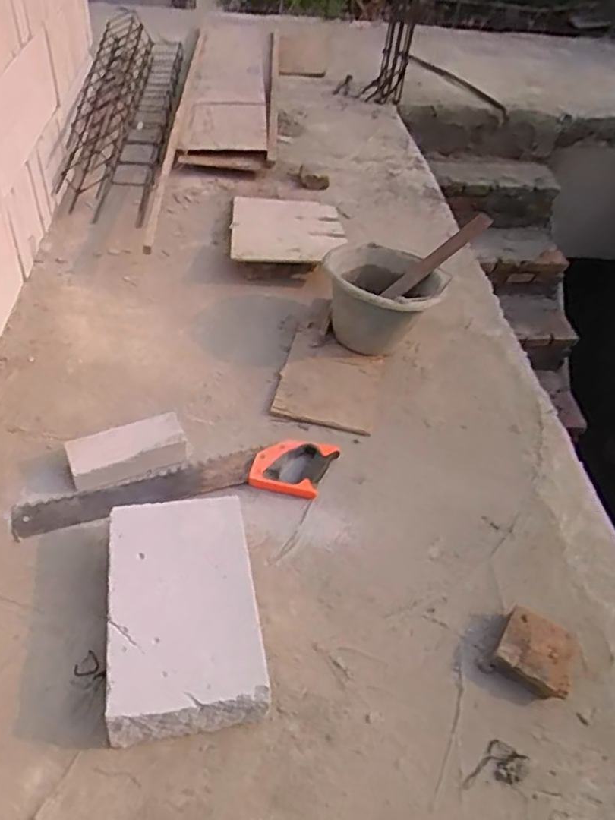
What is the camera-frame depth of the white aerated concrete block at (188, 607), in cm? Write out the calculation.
Edge pixels: (188, 499), (187, 733)
Real size across the line of sight ≈ 33.3 cm
Size in pixels = √((188 − 187)² + (733 − 499)²) = 234 px
Focal length ≈ 600 px
Depth = focal length × real size ÷ size in pixels = 600 × 33.3 ÷ 234 = 85.4 cm
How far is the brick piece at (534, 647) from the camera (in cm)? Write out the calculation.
Edge pixels: (494, 649), (571, 680)
Real size across the line of sight ≈ 11.8 cm
Size in pixels = √((571 − 494)² + (680 − 649)²) = 83 px
Depth = focal length × real size ÷ size in pixels = 600 × 11.8 ÷ 83 = 85.3 cm
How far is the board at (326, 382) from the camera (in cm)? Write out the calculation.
Edge pixels: (279, 373), (378, 401)
Real size across the line of sight ≈ 21.7 cm
Size in pixels = √((378 − 279)² + (401 − 373)²) = 103 px
Depth = focal length × real size ÷ size in pixels = 600 × 21.7 ÷ 103 = 126.4 cm
